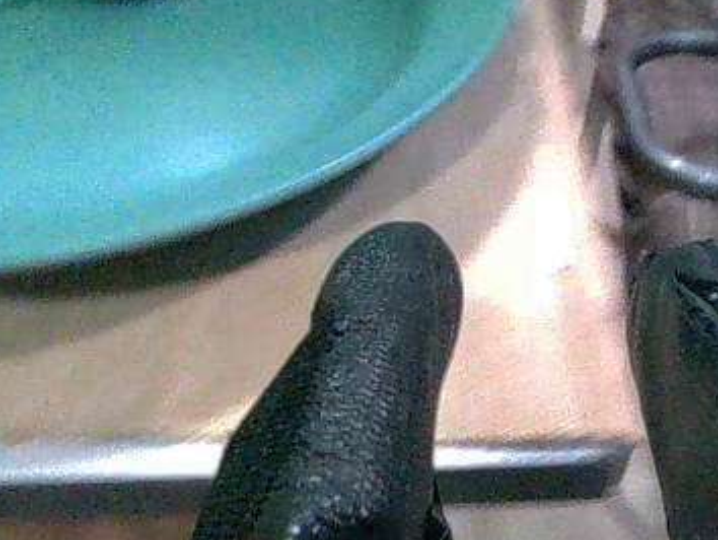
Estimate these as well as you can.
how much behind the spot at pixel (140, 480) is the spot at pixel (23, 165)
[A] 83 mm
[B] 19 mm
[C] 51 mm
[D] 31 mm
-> C
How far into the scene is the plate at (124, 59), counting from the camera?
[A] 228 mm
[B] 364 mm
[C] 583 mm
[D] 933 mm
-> A
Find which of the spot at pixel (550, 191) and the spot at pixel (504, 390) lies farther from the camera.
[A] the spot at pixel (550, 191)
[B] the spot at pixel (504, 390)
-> A
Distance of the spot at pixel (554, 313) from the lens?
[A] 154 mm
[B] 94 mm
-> A
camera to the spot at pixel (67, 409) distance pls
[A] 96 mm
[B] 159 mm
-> B
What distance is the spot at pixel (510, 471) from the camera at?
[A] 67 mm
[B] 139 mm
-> B
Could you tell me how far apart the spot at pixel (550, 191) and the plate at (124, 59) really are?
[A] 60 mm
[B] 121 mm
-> B
